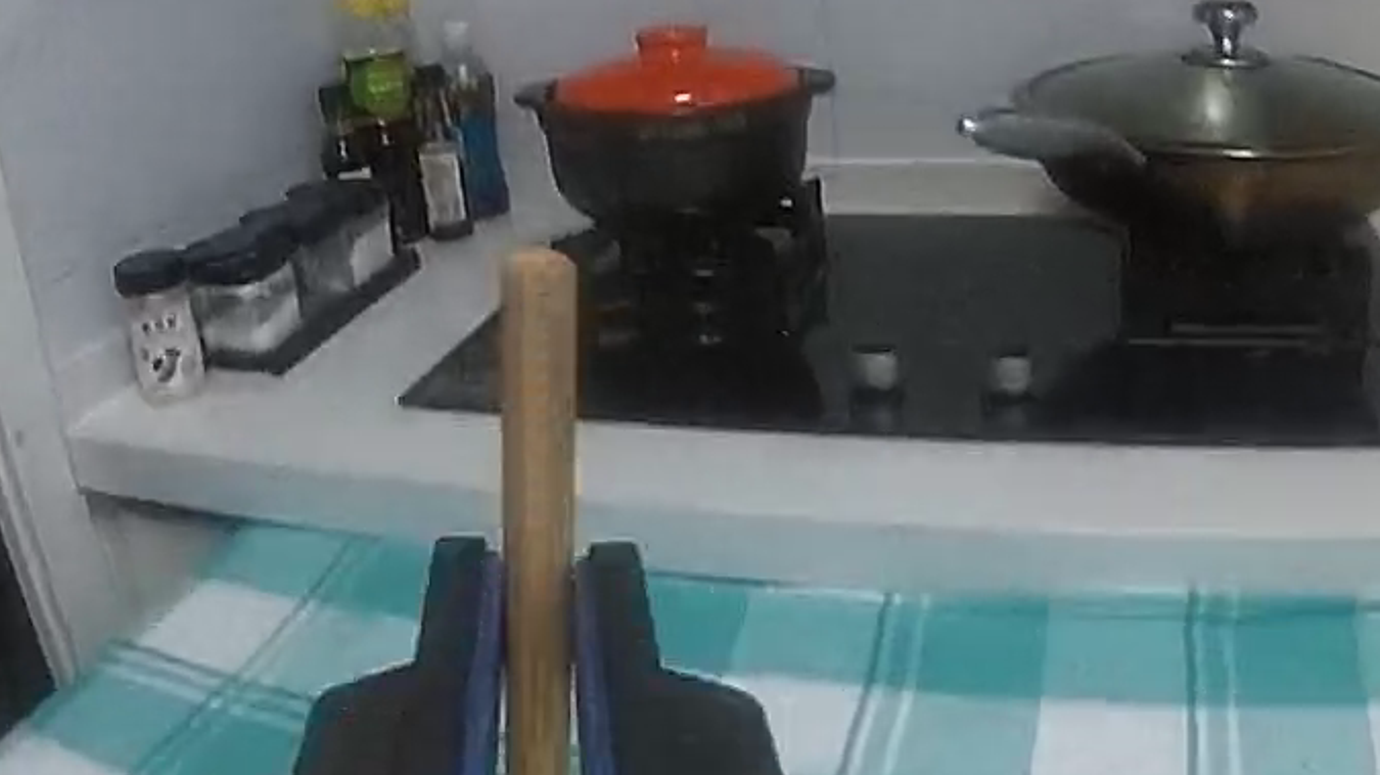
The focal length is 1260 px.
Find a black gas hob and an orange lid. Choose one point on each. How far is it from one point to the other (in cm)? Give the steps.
Black gas hob: at (931, 326), depth ≈ 88.7 cm
Orange lid: at (679, 76), depth ≈ 92.1 cm
Offset in the image plane ≈ 25.9 cm
Depth offset = 92.1 - 88.7 = 3.4 cm
Distance = sqrt(offset in the image plane^2 + depth offset^2) = sqrt(25.9^2 + 3.4^2) = 26.1 cm
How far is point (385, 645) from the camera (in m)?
0.695
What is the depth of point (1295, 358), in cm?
73.4
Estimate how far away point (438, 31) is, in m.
1.318
